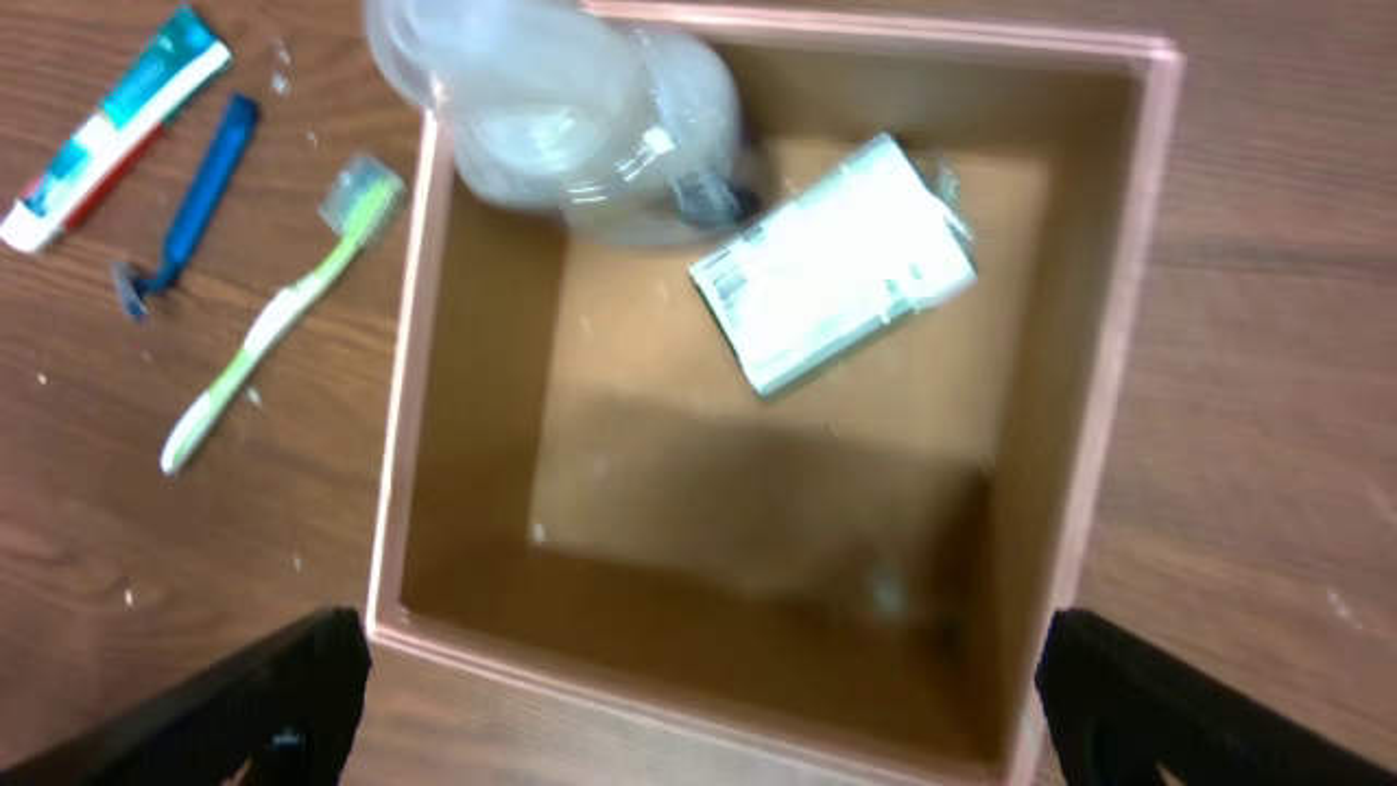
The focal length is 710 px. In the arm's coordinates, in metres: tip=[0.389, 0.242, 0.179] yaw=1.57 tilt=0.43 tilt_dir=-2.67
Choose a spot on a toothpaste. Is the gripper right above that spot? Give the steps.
Toothpaste: at (186, 55)
Spot straight below the gripper: (792, 457)
Gap right in the picture ≈ -0.284 m
Gap up in the picture ≈ 0.179 m
Picture right, in the arm's axes = (cos(yaw), sin(yaw)) = (cos(1.57), sin(1.57)) = (0.001, 1.000)
Picture up, in the arm's axes = (-sin(yaw), cos(yaw)) = (-1.000, 0.001)
Move = gap right × picture right + gap up × picture up = -0.284 × (0.001, 1.000) + 0.179 × (-1.000, 0.001) = (-0.179, -0.284) m
New position = tip + move = (0.389, 0.242) + (-0.179, -0.284) = (0.210, -0.042) m
Distance to move = √((-0.179)² + (-0.284)²) = 0.336 m
Lined up (within 0.02 m)? 0.336 ≥ 0.02, so no
